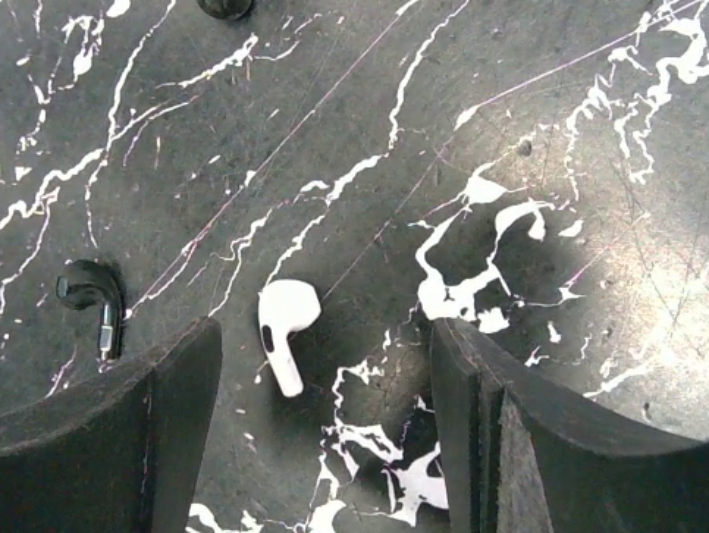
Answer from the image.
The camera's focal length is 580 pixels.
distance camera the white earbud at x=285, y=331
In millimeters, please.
It's about 155 millimeters away.
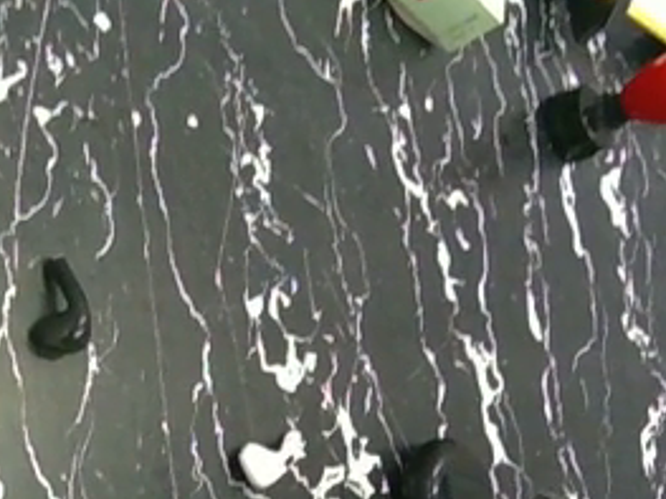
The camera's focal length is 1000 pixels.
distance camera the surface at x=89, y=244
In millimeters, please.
It's about 334 millimeters away.
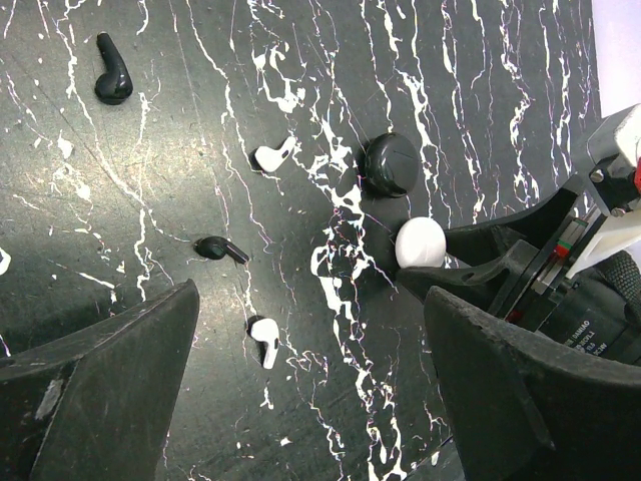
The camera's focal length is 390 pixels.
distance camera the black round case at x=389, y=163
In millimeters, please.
It's about 286 millimeters away.
